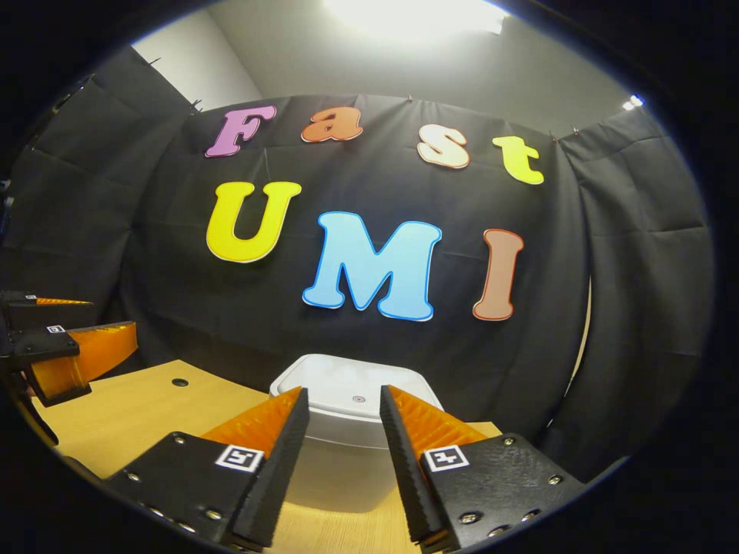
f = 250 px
From this vantage point, how far off is the point at column 251, row 398?
A: 974mm
B: 342mm
C: 203mm
D: 577mm
D
Please report the distance between the lens and the point at column 444, row 403.
A: 1312mm
B: 642mm
C: 2679mm
D: 315mm
B
Any idea how far the point at column 254, row 186 is from the point at column 527, row 155?
A: 494mm
B: 1008mm
B
How far is the point at column 444, row 403 located from the point at column 416, row 182?
A: 169mm
B: 1630mm
C: 359mm
D: 765mm
D
Range to the point at column 426, row 159?
A: 684mm
B: 1227mm
A
From where this photo was taken, how far away is the point at column 244, row 150?
A: 688mm
B: 2376mm
C: 1039mm
D: 1571mm
A
Estimate depth: the point at column 254, row 186.
A: 349mm
B: 183mm
C: 96mm
D: 663mm
D
